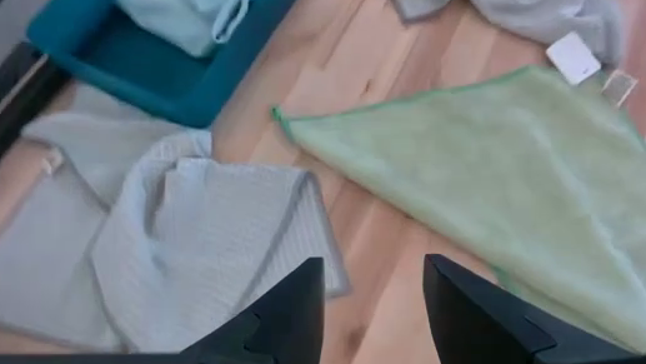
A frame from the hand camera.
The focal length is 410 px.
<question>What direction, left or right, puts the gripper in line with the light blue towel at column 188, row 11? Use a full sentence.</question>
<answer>To reach the light blue towel at column 188, row 11, the hand has to go left.</answer>
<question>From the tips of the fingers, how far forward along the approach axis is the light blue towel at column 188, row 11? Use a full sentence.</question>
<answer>Measured along the approach axis, the fingertips are short of the light blue towel at column 188, row 11 by 15.3 in.</answer>
